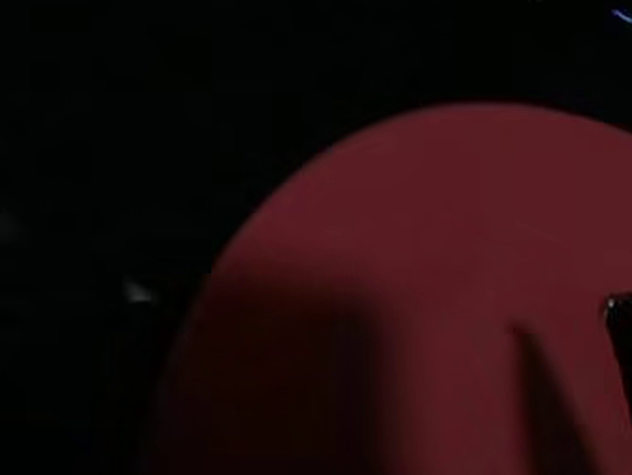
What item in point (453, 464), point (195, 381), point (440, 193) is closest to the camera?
point (195, 381)

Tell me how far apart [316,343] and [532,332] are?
48 mm

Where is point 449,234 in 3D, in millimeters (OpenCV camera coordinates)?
(25, -1, 141)

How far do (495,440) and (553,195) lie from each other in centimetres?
5.7

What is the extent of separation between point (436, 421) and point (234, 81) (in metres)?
0.082

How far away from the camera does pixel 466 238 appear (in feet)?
0.468

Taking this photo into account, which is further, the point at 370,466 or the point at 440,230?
the point at 440,230

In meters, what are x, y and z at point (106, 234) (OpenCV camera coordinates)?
(-0.035, -0.001, 0.131)

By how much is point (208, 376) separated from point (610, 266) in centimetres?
9.9

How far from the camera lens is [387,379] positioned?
4.77 inches

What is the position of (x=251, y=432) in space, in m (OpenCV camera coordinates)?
(-0.008, 0.026, 0.104)

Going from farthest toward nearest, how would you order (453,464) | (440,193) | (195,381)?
(440,193) → (453,464) → (195,381)

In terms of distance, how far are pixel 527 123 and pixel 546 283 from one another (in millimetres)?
34

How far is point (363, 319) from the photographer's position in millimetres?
122

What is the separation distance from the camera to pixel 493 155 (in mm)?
152

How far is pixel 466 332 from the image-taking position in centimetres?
13.4

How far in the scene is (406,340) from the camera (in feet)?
0.414

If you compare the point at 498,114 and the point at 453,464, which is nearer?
the point at 453,464

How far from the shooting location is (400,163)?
138 millimetres

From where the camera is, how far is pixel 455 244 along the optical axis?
0.140 metres

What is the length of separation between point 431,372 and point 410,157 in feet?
0.129

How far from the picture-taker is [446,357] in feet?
0.424

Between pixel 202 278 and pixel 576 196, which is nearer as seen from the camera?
pixel 202 278
